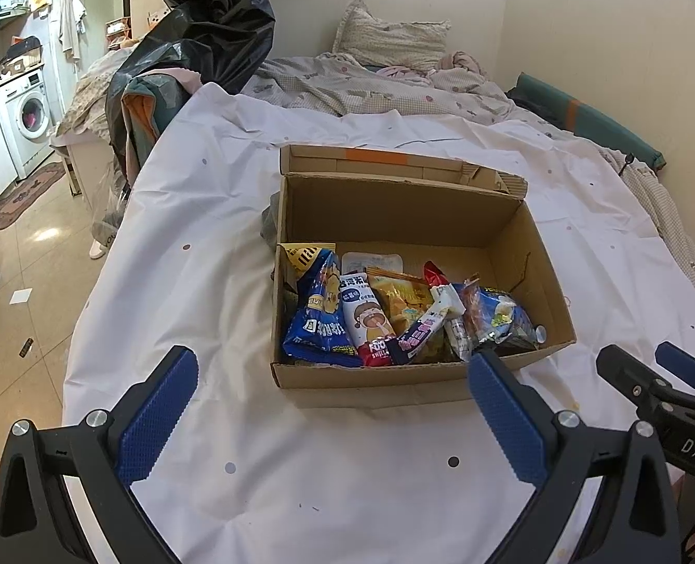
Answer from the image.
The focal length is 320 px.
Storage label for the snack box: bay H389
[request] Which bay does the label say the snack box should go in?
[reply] The label says the snack box should go in bay H389.
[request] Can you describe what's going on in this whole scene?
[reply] An open cardboard box full of colourful packets sits on a white sheet, with dark gripper fingers with blue pads reaching in from the bottom of the view. Behind it are rumpled bedding and a pillow, with a black plastic bag to the left. A tiled floor and a washing machine can be seen further back on the left.
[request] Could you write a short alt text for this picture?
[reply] Two gripper fingers with blue pads in front of an open cardboard box of packaged snacks on a white sheet.
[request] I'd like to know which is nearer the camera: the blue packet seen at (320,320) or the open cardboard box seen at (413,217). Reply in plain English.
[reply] Of the two, the blue packet seen at (320,320) and the open cardboard box seen at (413,217), the one nearest the camera is the blue packet.
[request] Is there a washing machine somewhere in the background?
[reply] Yes, on the left.
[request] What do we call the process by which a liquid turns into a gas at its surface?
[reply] Evaporation.
